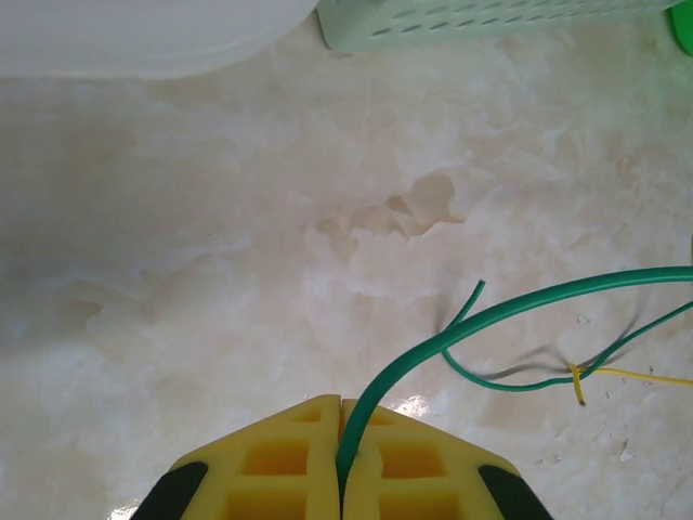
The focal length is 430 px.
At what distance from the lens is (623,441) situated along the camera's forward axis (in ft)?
0.88

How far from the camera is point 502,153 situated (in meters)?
0.22

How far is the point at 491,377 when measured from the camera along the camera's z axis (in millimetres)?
220

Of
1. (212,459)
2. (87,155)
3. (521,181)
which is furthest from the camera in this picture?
(521,181)

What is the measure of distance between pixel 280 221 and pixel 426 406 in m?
0.11

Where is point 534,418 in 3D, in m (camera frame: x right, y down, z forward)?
(0.108, 0.086, 0.233)

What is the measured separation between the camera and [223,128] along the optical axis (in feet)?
0.53

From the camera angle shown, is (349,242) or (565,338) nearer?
(349,242)

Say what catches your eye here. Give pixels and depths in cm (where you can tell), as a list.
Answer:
- dark green cable [493, 317]
- table [216, 325]: 16.2 cm

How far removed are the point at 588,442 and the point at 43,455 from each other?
0.28m

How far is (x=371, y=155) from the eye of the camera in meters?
0.19

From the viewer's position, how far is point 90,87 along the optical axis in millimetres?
144

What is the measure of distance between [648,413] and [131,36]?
1.159ft

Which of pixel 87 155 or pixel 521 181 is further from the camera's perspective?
pixel 521 181

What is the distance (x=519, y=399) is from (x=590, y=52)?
0.21 m

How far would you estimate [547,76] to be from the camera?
0.781 ft

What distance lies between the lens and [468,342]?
0.21 m

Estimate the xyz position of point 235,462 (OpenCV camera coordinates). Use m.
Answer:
(-0.016, 0.030, 0.065)
